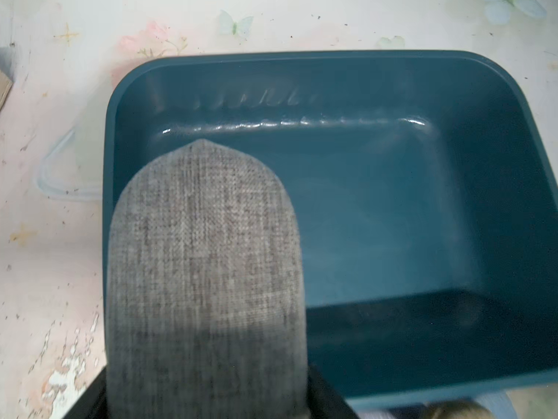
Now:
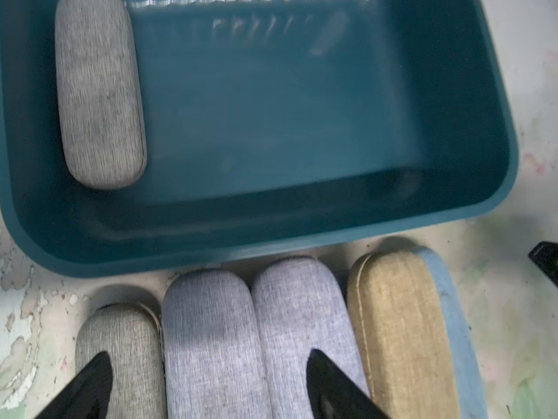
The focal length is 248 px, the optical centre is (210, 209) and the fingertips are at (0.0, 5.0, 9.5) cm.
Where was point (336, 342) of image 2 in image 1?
out of view
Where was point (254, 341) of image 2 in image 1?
out of view
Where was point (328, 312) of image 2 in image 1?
out of view
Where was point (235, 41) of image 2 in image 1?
[297, 160]
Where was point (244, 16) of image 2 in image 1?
[305, 136]
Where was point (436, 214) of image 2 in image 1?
[515, 377]
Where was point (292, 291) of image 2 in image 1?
out of view
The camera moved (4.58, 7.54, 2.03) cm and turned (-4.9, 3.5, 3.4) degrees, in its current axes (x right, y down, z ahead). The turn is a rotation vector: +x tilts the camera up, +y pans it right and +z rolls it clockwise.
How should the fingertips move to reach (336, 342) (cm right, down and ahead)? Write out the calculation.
In image 1: out of view, so can't triangulate
Depth: about 15.3 cm
Right of the camera: about 7.8 cm
Down from the camera: about 7.7 cm
From the fingertips = (right, down, depth) - fingertips = (7.8, 7.7, 15.3) - (0.0, 5.0, 9.5) = (7.8, 2.7, 5.8) cm
Between the fingers? no
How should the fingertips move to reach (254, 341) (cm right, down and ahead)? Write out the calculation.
In image 1: out of view, so can't triangulate
Depth: about 15.4 cm
Right of the camera: about 2.8 cm
Down from the camera: about 7.6 cm
From the fingertips = (right, down, depth) - fingertips = (2.8, 7.6, 15.4) - (0.0, 5.0, 9.5) = (2.8, 2.6, 5.9) cm
Between the fingers? no
